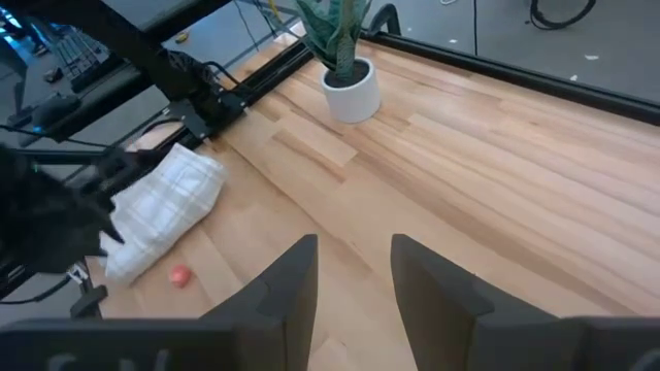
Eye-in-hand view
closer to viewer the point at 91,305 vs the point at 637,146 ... The point at 637,146.
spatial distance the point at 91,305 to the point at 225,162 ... 324mm.
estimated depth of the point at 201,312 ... 466mm.
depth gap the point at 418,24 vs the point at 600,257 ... 2093mm.
